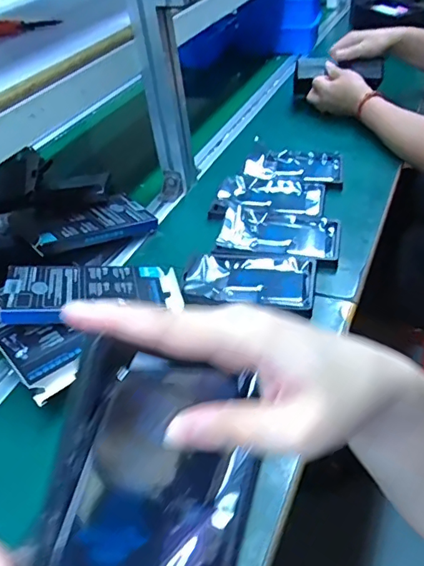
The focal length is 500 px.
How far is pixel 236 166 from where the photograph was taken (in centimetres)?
79.5

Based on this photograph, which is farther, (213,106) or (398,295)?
(213,106)

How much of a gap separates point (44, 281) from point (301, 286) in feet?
0.957

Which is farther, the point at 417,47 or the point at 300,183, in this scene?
the point at 417,47

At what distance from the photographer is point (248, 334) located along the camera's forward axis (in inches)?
8.65

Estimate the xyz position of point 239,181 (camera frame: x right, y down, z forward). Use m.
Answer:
(0.043, -0.152, 0.774)

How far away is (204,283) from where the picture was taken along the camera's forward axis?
0.607 metres

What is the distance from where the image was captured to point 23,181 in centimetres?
77.9

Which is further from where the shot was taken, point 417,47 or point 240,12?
point 240,12

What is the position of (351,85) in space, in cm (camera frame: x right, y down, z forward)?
(24.7, -34.3, 90.2)

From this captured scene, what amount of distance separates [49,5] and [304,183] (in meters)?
0.423

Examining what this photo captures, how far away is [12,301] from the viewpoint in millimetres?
519

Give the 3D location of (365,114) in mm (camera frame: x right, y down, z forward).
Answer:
(264, -285, 875)

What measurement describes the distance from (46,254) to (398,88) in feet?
2.687

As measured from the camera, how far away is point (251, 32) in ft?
4.307

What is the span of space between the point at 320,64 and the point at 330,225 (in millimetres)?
423

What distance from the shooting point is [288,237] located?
669 millimetres

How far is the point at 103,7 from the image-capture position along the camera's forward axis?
68.5cm

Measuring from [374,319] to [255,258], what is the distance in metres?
0.407

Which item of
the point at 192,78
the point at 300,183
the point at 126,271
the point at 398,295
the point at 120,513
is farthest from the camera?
the point at 192,78

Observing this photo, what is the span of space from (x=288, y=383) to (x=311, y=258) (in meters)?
0.417

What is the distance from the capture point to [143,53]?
68.7cm

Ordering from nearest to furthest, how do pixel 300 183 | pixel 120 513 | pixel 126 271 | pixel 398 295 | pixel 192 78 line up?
pixel 120 513 → pixel 126 271 → pixel 300 183 → pixel 398 295 → pixel 192 78
